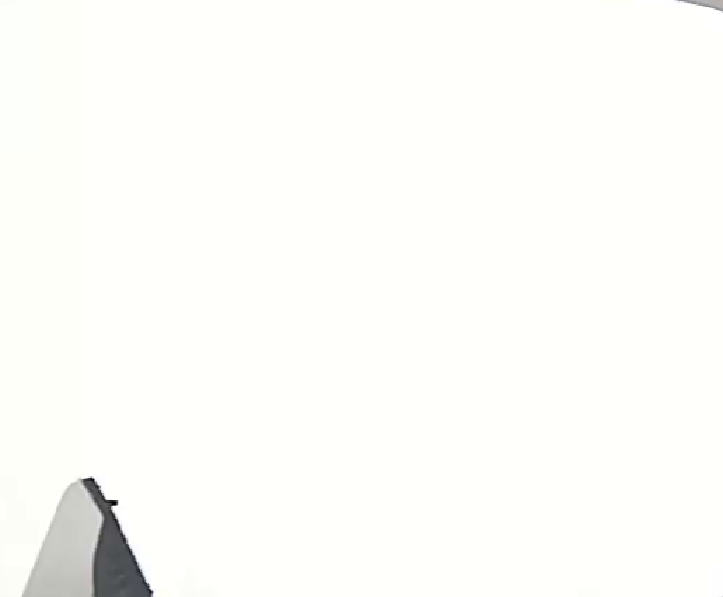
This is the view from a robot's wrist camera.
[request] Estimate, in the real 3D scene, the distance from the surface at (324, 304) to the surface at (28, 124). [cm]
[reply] Approximately 16.5 cm.
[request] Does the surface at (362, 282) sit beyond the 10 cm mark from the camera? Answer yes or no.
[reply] yes
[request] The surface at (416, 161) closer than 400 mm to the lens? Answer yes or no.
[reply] yes
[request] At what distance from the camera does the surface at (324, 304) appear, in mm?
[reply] The surface at (324, 304) sits about 260 mm away.
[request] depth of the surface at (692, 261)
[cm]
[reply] It's 27.8 cm away.
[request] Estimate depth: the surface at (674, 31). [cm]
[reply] Roughly 40.0 cm.
